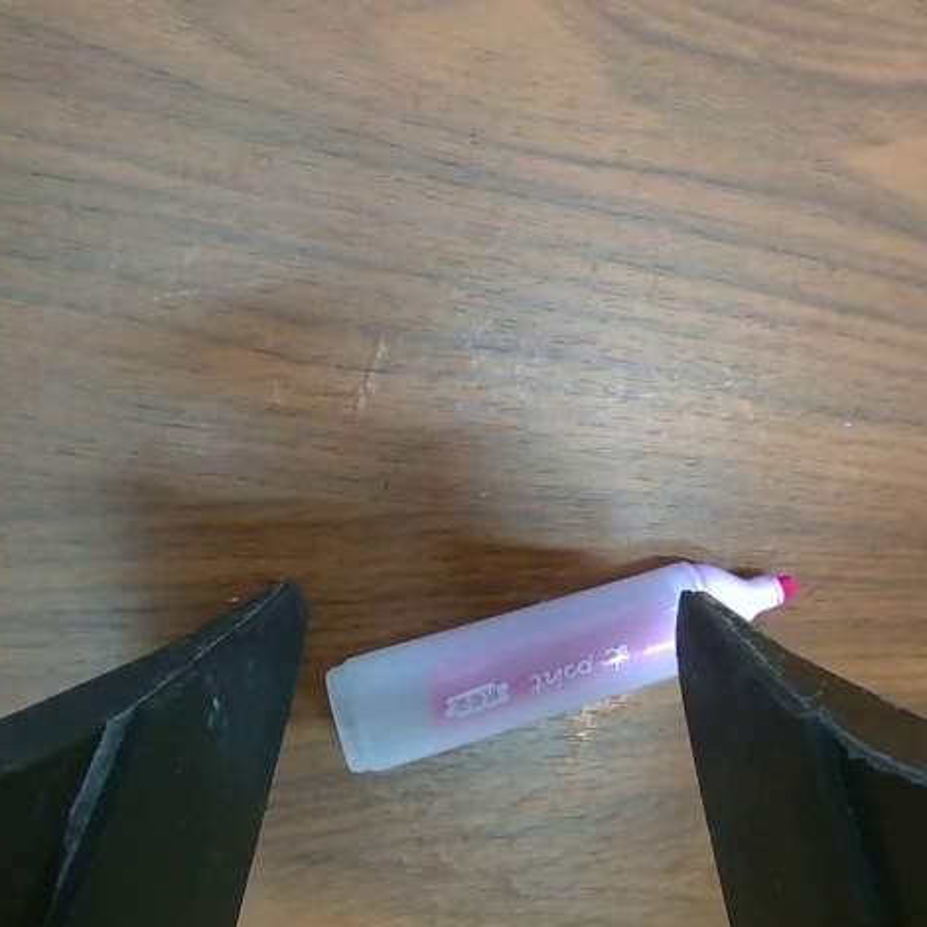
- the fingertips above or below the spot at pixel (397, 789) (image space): Above
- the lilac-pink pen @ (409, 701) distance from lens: 15 centimetres
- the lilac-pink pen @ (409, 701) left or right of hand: Left
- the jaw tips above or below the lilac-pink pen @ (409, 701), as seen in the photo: Above
